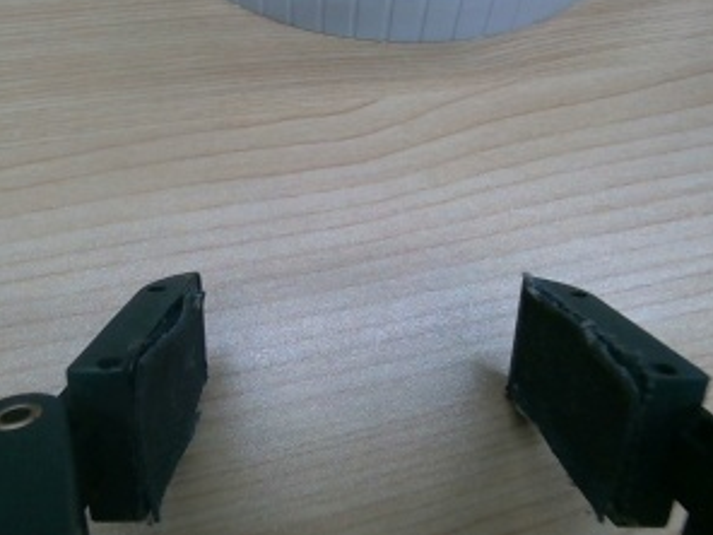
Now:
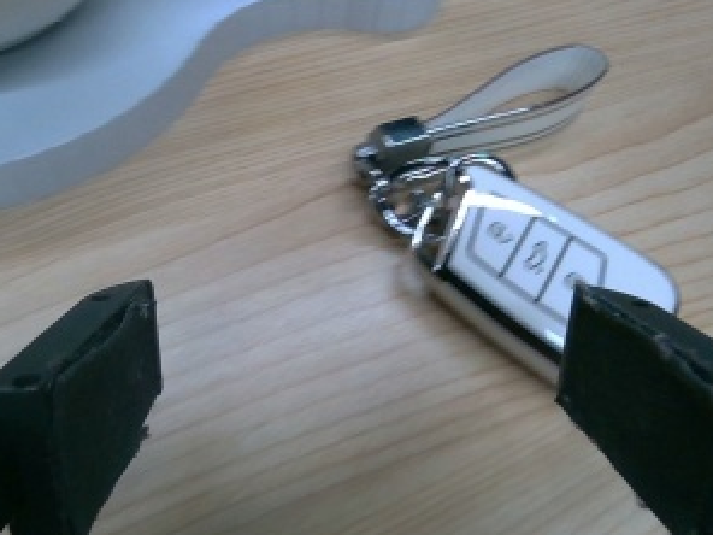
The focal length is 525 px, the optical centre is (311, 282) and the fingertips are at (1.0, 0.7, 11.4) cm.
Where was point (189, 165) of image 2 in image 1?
[614, 24]
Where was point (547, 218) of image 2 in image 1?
out of view
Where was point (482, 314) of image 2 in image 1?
out of view
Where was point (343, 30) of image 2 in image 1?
out of view
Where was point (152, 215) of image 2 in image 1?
[593, 58]
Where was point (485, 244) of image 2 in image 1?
out of view
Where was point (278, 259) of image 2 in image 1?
out of view
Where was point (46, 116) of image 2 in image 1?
out of view
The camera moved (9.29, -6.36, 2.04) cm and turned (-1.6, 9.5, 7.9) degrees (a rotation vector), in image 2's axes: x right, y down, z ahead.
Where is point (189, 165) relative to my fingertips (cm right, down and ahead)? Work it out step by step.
In image 1: (614, 24)
Lens distortion: small
Without the rotation = (614, 24) rotated by (1.6, -9.5, -7.9) degrees = (475, -7)
Shift in x = 475 - 189 = 286 px
Pixels from centre = 475 - 311 = 164 px
Depth = (focal length * move right - pixels from centre * move ahead) / shift = (525 * 9.29 - 164 * 2.04) / 286 = (4877.25 - 334.56) / 286 = 4542.69 / 286 = 15.9 cm
Right of the camera = (x - centre x) * depth / focal length = (189 - 311) * 15.9 / 525 = -3.7 cm
Down from the camera = (y - centre y) * depth / focal length = (165 - 282) * 15.9 / 525 = -3.5 cm
From the fingertips = (right, down, depth) - fingertips = (-3.7, -3.5, 15.9) - (1.0, 0.7, 11.4) = (-4.7, -4.2, 4.5) cm
Between the fingers? no
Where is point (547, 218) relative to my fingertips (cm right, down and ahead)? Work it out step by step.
In image 1: out of view, so can't triangulate
Depth by eye ~ 13.2 cm
Right of the camera = (x - centre x) * depth / focal length = (547 - 311) * 13.2 / 525 = 5.9 cm
Down from the camera = (y - centre y) * depth / focal length = (218 - 282) * 13.2 / 525 = -1.6 cm
From the fingertips = (right, down, depth) - fingertips = (5.9, -1.6, 13.2) - (1.0, 0.7, 11.4) = (4.9, -2.3, 1.8) cm
Between the fingers? no
